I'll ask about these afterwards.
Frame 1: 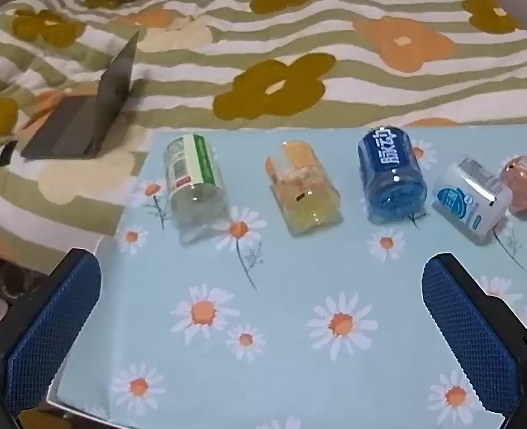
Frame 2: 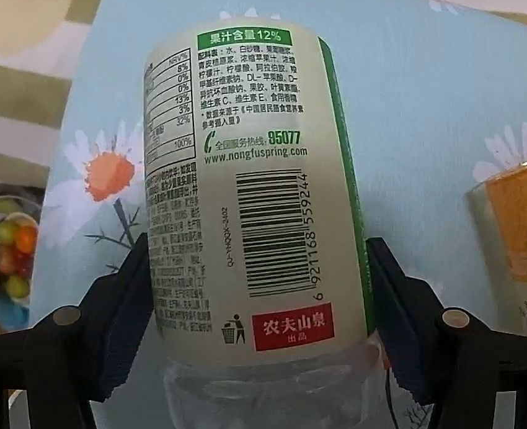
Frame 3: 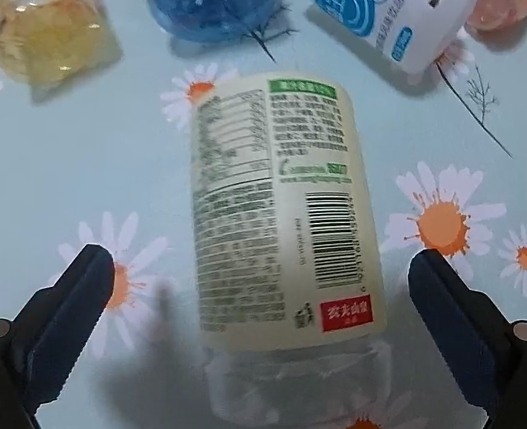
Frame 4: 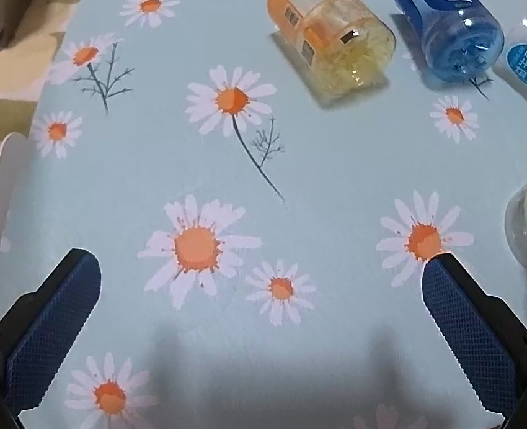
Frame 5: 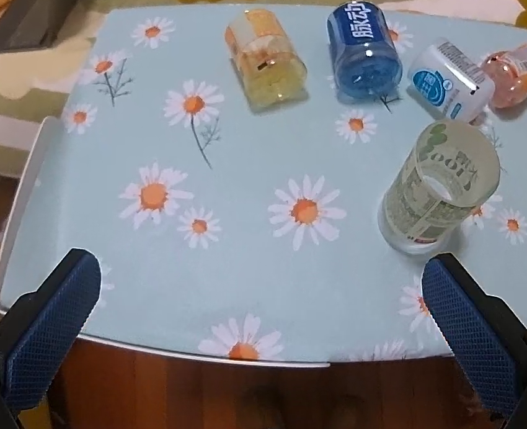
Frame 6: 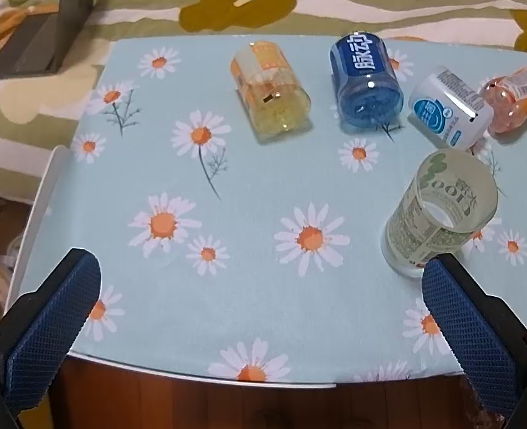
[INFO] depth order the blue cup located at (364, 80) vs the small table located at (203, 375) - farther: the blue cup
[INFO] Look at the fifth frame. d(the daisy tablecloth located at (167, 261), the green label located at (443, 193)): 216mm
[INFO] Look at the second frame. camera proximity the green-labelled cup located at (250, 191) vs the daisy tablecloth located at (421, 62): the green-labelled cup
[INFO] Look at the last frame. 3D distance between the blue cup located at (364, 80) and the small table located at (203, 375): 293mm
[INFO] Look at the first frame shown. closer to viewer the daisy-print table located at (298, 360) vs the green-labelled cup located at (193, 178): the daisy-print table
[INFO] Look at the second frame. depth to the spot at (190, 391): 89mm
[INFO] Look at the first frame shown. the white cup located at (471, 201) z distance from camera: 348mm
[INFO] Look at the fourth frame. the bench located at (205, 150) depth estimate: 235mm
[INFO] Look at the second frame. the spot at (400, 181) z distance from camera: 149mm
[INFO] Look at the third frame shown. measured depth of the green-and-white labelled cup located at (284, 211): 103mm
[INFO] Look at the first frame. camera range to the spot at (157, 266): 407mm
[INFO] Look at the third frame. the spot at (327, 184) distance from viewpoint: 106mm
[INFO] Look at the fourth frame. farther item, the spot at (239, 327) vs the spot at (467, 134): the spot at (467, 134)
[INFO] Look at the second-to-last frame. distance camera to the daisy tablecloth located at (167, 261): 309mm
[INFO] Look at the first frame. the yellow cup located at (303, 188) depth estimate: 376mm
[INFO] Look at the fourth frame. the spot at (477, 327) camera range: 82mm
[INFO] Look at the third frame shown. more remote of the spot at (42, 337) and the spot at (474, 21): the spot at (474, 21)
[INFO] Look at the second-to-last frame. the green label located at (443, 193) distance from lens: 213mm
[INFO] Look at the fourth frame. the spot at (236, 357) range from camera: 192mm
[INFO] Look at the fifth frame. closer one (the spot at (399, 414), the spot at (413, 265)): the spot at (413, 265)
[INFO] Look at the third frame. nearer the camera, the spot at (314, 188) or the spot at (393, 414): the spot at (314, 188)
